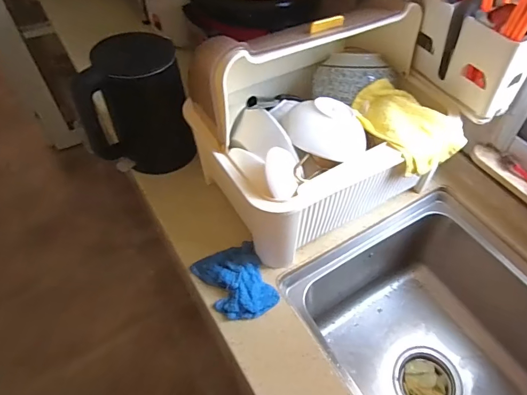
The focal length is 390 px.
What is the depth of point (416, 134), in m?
0.654
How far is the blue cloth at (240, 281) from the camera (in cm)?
63.8
